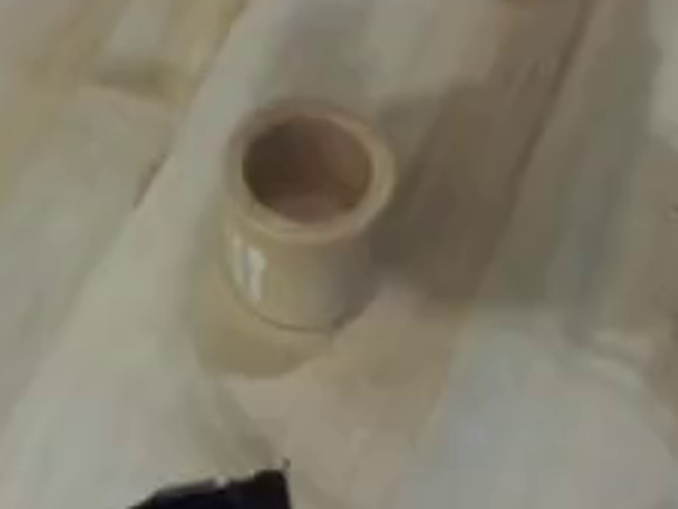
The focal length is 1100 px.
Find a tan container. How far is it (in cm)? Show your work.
Pixel: (313, 165)
Edge pixels: (288, 324), (322, 106)
Size in the image = √((322 - 288)² + (324 - 106)²) = 221 px
True size ≈ 7.7 cm
Distance from the camera = focal length × true size / size in the image = 1100 × 7.7 / 221 = 38.3 cm
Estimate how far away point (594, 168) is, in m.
0.44
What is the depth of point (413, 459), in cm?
38.7
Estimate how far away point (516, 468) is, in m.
0.39
